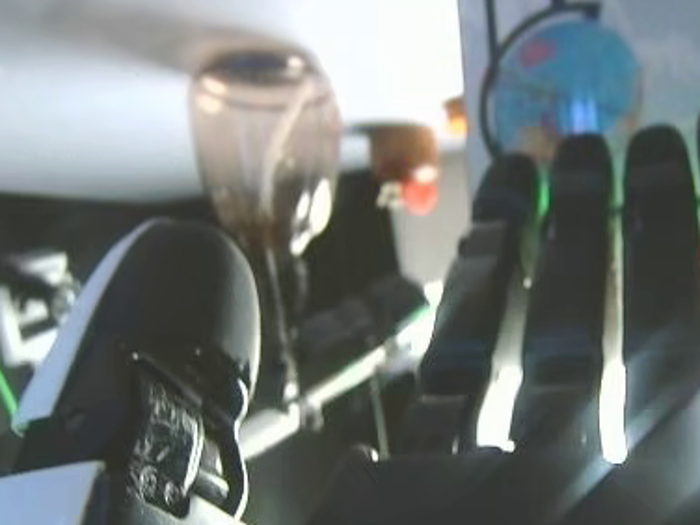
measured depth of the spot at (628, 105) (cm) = 19.1
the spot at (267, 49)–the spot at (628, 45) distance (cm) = 21.1
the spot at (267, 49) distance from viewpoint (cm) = 34.8
